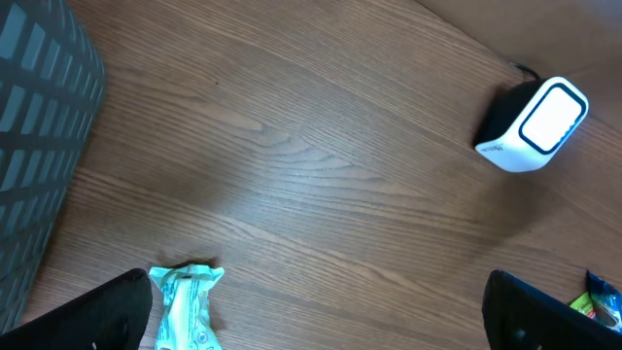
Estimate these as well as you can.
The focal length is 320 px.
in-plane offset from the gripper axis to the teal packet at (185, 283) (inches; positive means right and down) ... -5.4, 7.1
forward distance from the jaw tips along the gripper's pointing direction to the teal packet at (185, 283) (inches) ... 7.2
